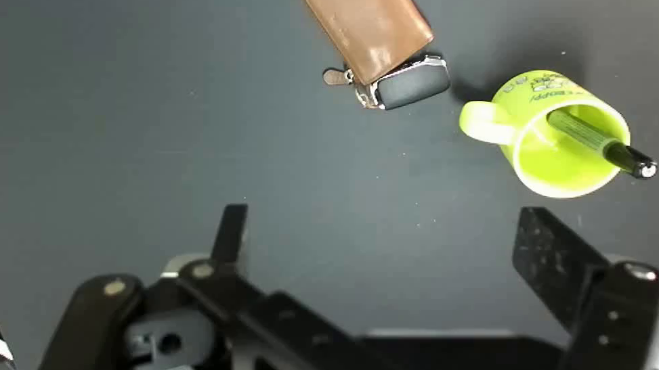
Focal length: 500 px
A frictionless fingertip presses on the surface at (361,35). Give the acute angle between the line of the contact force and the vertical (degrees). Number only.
5
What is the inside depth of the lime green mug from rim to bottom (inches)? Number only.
3.4
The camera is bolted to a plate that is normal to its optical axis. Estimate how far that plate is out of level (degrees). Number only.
28
